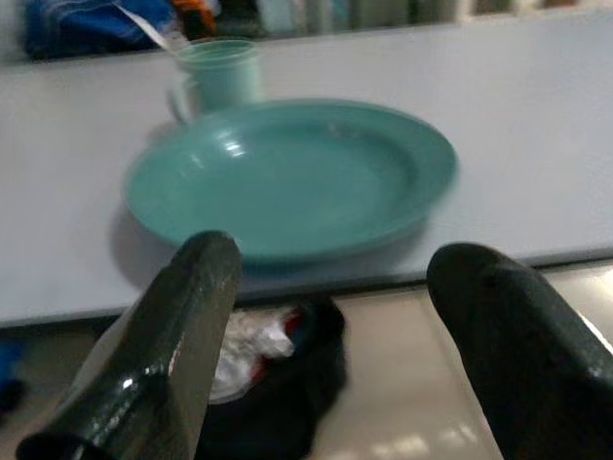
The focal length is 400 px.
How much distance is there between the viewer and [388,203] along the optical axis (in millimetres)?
259

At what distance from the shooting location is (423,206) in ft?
0.761

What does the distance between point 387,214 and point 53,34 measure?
0.902 metres

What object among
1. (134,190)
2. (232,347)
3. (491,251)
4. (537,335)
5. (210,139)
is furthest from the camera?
(232,347)

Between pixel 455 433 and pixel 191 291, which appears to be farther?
pixel 455 433

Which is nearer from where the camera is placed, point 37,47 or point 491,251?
point 491,251

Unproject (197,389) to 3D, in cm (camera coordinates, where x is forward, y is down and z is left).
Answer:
(6.8, 2.7, 1.9)

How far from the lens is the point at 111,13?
2.660ft

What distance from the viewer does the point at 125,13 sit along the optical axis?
2.627 ft

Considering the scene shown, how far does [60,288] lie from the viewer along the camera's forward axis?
0.233 meters

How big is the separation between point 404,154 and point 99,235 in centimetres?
22.3

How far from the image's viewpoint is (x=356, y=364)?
2.908 ft

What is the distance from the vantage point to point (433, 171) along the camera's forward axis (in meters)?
0.260

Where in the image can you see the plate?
(287, 174)

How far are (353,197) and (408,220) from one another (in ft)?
0.186

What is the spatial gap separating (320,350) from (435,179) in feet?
2.128

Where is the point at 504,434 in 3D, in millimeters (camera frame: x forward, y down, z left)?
(70, 36, -35)

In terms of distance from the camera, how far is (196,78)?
0.359 m
